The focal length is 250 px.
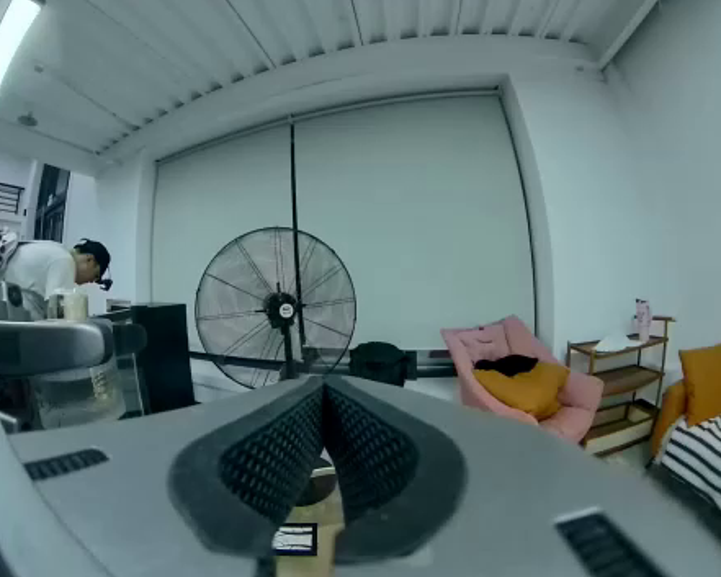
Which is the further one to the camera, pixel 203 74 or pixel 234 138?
pixel 234 138

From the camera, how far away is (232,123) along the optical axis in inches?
73.15

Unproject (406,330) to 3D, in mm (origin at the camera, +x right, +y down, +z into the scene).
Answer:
(351, 326, 1899)

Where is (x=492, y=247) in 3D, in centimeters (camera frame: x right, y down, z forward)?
(99.9, -28.5, 175.9)

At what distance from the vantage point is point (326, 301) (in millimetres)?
1261

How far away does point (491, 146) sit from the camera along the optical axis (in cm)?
169.2

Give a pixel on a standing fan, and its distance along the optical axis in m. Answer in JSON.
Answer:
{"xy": [275, 311], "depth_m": 1.171}

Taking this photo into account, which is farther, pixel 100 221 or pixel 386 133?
pixel 100 221

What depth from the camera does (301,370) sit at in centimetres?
124.6

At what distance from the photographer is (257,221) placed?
80.43 inches

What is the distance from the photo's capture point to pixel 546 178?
1.45 m

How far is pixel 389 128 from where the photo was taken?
1.80m

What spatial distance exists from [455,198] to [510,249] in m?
0.57

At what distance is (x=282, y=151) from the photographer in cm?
195.8

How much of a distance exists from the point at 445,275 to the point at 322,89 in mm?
1804

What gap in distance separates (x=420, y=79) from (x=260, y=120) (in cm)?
149.7

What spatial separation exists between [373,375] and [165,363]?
1.39 meters

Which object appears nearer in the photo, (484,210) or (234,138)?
(484,210)
